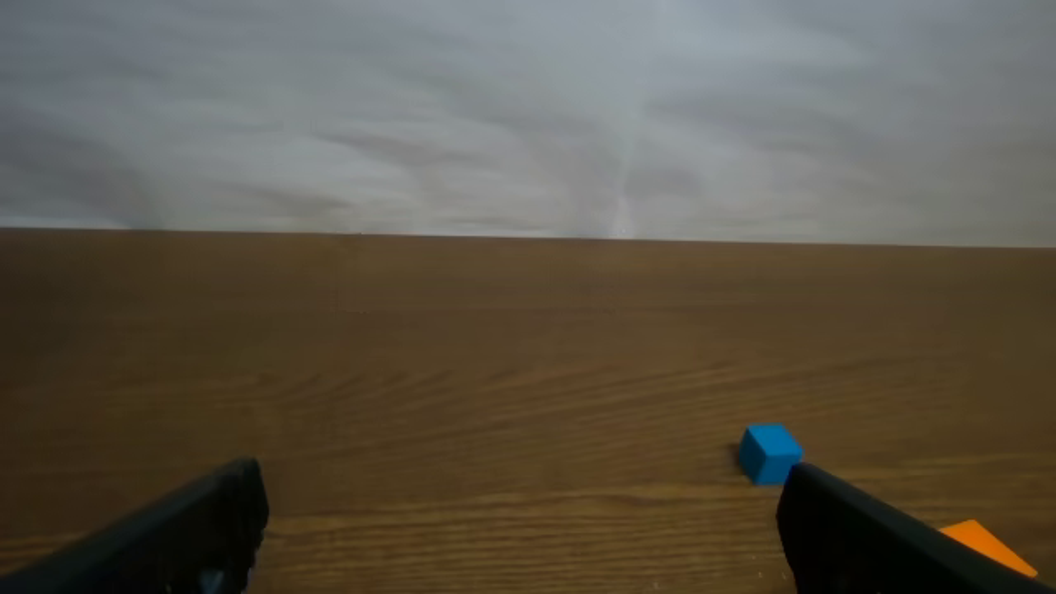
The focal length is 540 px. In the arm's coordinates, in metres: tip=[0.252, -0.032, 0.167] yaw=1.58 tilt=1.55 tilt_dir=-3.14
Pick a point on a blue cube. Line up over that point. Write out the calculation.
Blue cube: pixel (771, 452)
Spot straight below the gripper: below the image
Error right in the image ~ 0.163 m
Error up in the image ~ 0.188 m
Image right, in the arm's axes = (cos(yaw), sin(yaw)) = (cos(1.58), sin(1.58)) = (-0.009, 1.000)
Image up, in the arm's axes = (-sin(yaw), cos(yaw)) = (-1.000, -0.009)
Move = error right * image right + error up * image up = 0.163 * (-0.009, 1.000) + 0.188 * (-1.000, -0.009) = (-0.189, 0.161) m
New position = tip + move = (0.252, -0.032) + (-0.189, 0.161) = (0.063, 0.129) m
Distance to move = sqrt((-0.189)**2 + 0.161**2) = 0.248 m
Lined up before moving (within 0.02 m)? 0.248 >= 0.02, so no
